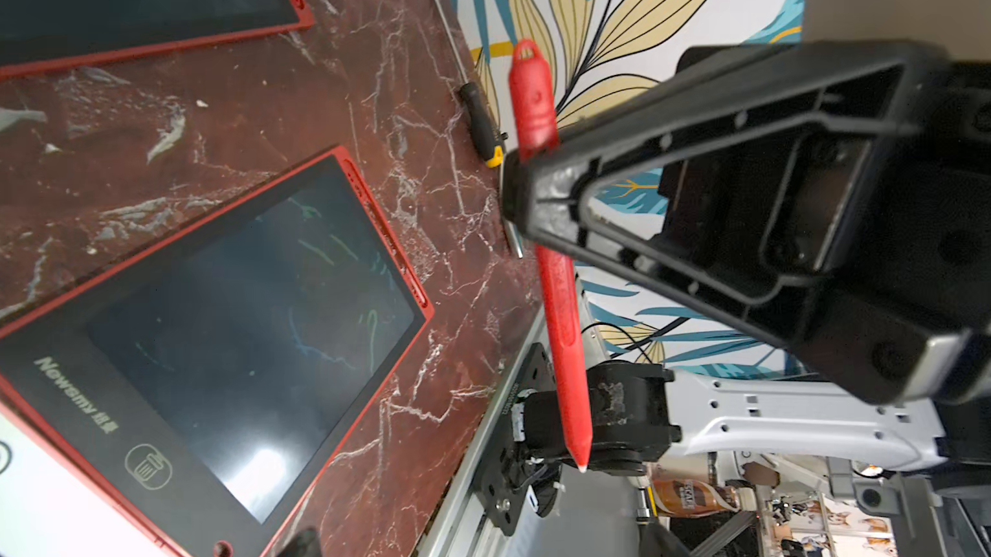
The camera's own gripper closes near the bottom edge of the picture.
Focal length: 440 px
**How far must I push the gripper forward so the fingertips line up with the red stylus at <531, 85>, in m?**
0.032

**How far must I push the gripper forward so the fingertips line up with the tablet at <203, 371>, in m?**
0.112

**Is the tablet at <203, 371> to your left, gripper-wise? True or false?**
true

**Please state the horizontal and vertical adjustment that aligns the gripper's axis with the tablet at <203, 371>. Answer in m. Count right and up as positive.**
[-0.136, -0.039]

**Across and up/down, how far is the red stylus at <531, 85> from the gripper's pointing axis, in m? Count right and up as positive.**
[0.010, 0.084]

